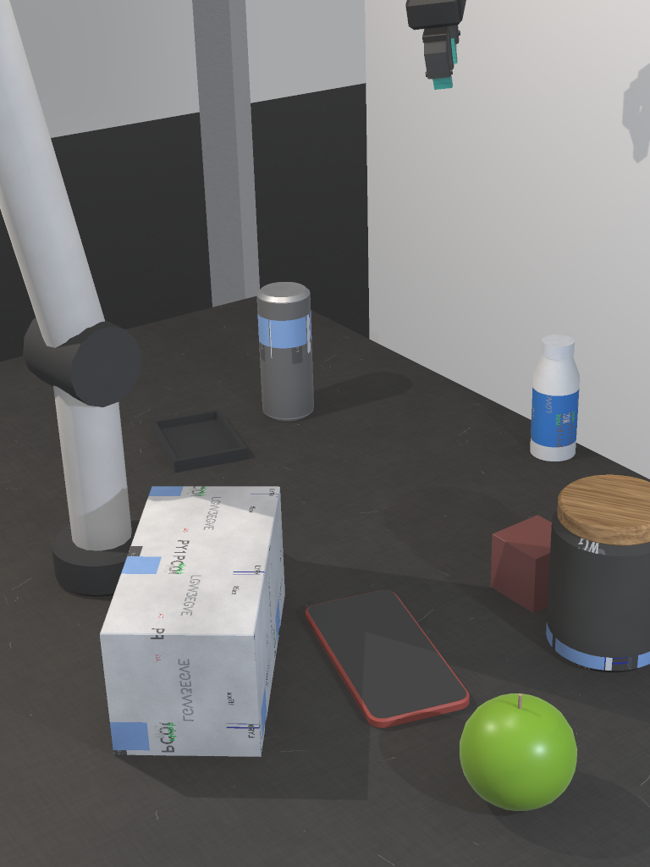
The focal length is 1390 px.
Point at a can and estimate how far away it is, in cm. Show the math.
Position in the image: (285, 350)
Edge pixels: (283, 282), (288, 420)
Size in pixels = sqrt((288 - 283)^2 + (420 - 282)^2) = 138 px
Actual size ≈ 14.0 cm
Depth = focal length * actual size / size in pixels = 1390 * 14.0 / 138 = 141.0 cm
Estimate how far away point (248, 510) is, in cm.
104.1
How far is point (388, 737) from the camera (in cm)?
95.3
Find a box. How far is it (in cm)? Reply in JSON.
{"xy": [196, 624], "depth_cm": 90.6}
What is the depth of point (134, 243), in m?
4.424
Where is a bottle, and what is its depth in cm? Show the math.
Position in the image: (555, 400)
Edge pixels: (552, 461), (558, 335)
Size in pixels = sqrt((558 - 552)^2 + (461 - 335)^2) = 126 px
Actual size ≈ 12.0 cm
Depth = focal length * actual size / size in pixels = 1390 * 12.0 / 126 = 132.4 cm
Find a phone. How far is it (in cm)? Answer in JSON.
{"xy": [386, 659], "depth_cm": 102.1}
